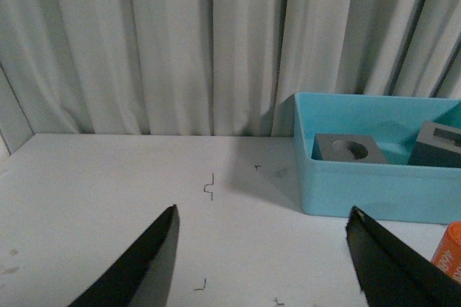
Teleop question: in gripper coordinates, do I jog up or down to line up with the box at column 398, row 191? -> down
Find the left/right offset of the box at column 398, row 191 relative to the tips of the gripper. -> 21.9cm to the right
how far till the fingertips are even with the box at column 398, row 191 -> 24.8cm
